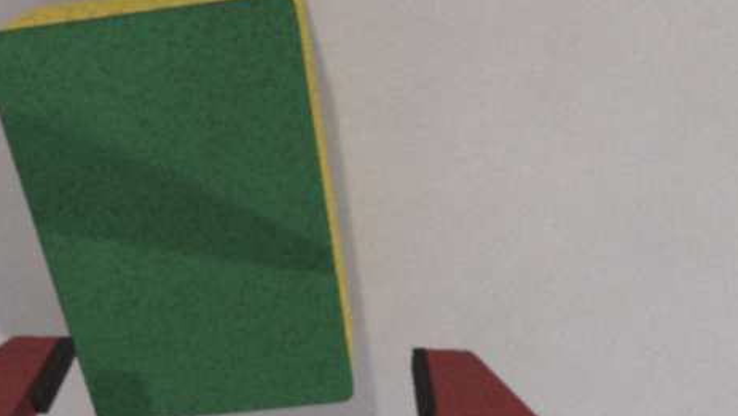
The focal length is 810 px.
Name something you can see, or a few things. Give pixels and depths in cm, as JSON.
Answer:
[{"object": "sponge", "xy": [180, 196], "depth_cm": 15.5}]

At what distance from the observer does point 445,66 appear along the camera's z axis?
17.4 cm

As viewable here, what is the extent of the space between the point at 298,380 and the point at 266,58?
71mm

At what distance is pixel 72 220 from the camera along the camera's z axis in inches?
6.18

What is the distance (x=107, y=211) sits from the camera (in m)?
0.16

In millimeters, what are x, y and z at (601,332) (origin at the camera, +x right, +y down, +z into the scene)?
(58, 31, 204)

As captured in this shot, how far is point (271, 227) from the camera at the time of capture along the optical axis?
0.16 m

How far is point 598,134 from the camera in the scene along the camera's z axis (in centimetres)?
18.2

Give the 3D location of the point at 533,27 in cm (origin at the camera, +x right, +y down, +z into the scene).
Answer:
(3.4, -3.8, 17.1)

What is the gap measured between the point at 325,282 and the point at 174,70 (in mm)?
52

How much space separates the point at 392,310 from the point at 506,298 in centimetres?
2.8

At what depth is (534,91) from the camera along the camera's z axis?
0.18 meters

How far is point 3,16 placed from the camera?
0.17 meters

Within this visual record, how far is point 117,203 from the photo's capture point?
15.6cm

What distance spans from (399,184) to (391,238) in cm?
1.4
